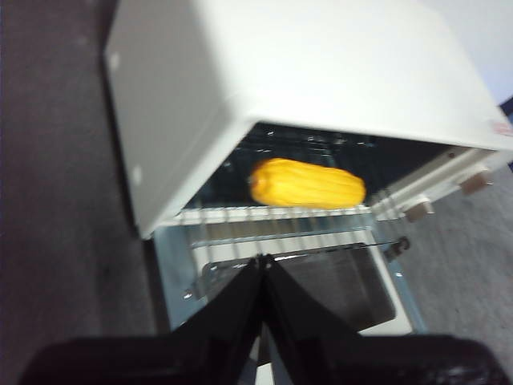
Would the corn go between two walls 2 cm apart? Nope
